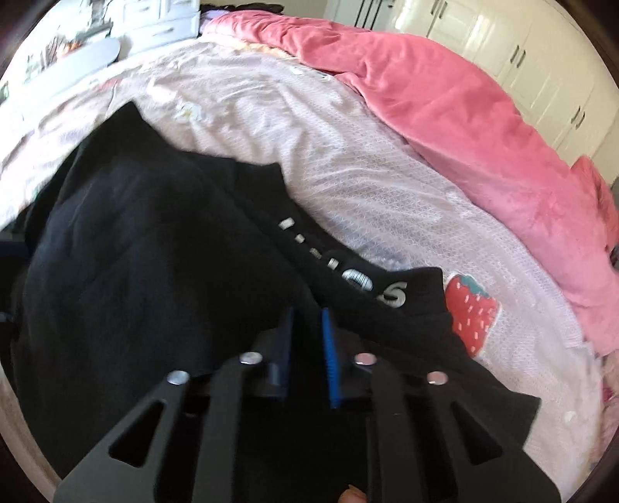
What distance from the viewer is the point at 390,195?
0.181 metres

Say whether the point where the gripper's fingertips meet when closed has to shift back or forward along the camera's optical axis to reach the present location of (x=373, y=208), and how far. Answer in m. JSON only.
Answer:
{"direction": "forward", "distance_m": 0.042}

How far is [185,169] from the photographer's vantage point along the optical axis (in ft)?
0.417

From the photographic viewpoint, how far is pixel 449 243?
16.9 centimetres

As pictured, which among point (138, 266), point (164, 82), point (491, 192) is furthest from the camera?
point (164, 82)

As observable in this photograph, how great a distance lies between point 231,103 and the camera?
20.9 centimetres

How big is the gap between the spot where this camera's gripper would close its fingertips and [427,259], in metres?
0.096

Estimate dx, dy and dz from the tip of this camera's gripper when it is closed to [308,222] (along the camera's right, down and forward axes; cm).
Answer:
(0.0, -5.7, 2.0)

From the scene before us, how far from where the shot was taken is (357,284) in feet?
0.396

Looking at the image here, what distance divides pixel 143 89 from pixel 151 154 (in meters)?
0.204

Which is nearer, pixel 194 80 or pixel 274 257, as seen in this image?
pixel 274 257

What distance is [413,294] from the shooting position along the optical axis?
126mm

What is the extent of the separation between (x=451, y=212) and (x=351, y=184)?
3.91 inches

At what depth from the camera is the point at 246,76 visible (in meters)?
0.245

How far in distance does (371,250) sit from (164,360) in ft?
0.439

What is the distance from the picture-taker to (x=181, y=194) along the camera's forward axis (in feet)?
0.375

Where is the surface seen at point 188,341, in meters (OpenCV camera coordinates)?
(-0.049, 0.035, 0.084)

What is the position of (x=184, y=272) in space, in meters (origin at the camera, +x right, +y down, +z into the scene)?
(-0.054, 0.008, 0.094)

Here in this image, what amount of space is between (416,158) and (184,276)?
0.247 metres

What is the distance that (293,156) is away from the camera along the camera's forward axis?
0.602ft

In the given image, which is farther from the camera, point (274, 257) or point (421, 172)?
point (421, 172)

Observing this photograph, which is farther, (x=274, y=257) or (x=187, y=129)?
(x=187, y=129)

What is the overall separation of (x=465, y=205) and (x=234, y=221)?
21.6 centimetres

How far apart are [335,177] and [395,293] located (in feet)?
0.339

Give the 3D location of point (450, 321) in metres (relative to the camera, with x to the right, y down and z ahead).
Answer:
(0.086, 0.041, 0.121)

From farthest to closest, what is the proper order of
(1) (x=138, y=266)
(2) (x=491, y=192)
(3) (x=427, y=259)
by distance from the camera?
(2) (x=491, y=192), (3) (x=427, y=259), (1) (x=138, y=266)

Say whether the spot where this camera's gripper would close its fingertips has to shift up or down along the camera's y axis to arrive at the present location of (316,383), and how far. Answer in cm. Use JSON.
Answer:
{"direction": "down", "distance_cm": 2.0}
